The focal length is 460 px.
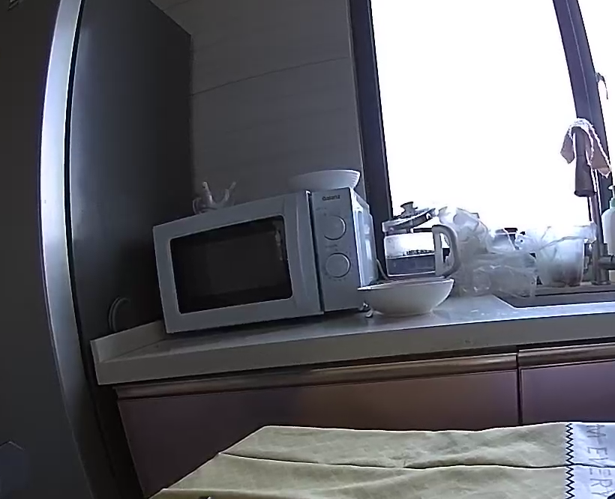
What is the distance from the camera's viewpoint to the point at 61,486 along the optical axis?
730 millimetres

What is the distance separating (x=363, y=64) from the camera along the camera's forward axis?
134.8 centimetres

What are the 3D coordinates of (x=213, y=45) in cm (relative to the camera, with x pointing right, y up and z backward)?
(-32.7, 67.0, -137.5)

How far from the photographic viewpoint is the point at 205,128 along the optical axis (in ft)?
4.488

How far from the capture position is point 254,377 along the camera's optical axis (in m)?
0.716

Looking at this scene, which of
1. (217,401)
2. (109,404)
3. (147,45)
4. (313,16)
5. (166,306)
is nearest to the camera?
(217,401)

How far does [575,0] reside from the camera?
121.0 centimetres

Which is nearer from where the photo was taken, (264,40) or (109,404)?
(109,404)

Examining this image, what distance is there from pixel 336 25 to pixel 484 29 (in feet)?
1.516

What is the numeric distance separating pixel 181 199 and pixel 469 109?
87.1 cm

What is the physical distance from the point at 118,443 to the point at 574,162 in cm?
112.5

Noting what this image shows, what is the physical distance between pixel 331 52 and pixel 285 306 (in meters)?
0.814

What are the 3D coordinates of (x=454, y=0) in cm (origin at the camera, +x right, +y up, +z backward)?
(41.4, 86.2, -133.0)

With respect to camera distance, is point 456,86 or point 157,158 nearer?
point 157,158

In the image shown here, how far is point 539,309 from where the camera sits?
26.62 inches

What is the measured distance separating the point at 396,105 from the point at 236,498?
4.122 ft

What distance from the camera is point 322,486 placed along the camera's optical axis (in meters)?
0.356

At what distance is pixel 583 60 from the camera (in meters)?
1.206

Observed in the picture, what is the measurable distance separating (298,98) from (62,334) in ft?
2.935

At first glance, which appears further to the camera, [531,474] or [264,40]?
[264,40]

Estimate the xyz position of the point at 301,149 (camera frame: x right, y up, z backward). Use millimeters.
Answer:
(-26, 287, -1301)

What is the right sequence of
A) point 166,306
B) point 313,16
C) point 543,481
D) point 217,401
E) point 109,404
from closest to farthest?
point 543,481
point 217,401
point 109,404
point 166,306
point 313,16

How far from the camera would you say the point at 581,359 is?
58.5 cm
